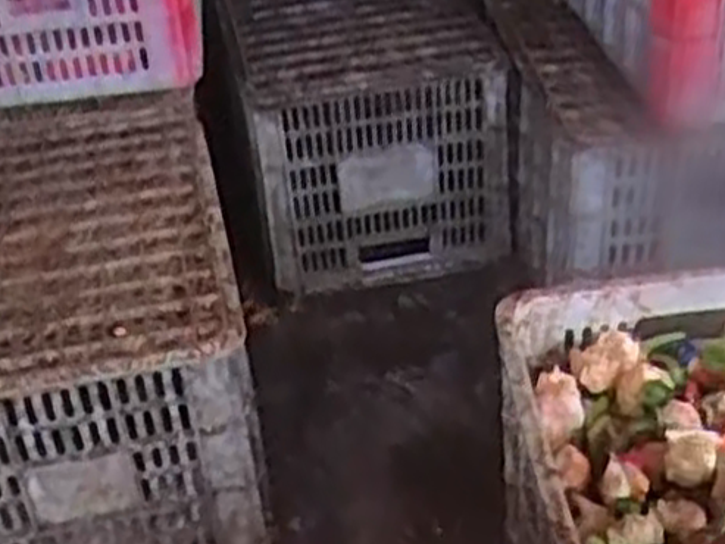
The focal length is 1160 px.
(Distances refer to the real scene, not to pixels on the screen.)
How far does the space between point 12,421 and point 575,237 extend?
2.174 feet

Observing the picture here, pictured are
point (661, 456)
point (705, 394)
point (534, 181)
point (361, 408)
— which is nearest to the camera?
point (661, 456)

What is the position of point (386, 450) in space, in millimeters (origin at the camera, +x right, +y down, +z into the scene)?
(27, 207, 1342)

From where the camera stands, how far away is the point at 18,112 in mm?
1446

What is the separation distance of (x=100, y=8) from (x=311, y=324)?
1.539 ft

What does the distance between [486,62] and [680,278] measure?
1.530ft

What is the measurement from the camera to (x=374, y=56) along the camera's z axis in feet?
4.88

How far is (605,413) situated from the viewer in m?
0.99

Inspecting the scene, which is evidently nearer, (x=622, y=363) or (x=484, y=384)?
(x=622, y=363)

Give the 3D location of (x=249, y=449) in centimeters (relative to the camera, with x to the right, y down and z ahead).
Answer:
(-10.9, 17.1, 111.5)

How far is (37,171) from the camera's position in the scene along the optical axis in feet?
4.35

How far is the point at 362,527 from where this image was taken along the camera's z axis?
3.987 ft

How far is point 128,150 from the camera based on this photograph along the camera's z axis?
52.95 inches

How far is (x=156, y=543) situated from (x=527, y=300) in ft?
1.42

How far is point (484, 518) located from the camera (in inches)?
52.57

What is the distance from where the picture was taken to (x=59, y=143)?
1.39 metres

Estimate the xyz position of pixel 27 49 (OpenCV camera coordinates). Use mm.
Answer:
(-409, -272, 1417)

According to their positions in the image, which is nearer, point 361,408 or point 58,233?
point 58,233

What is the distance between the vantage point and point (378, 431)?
134.9cm

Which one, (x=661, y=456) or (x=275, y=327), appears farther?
(x=275, y=327)

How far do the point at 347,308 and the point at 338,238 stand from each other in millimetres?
93

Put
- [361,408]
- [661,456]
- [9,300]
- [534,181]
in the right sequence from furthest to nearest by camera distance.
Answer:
[534,181]
[361,408]
[9,300]
[661,456]

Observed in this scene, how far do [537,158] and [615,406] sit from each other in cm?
58.0
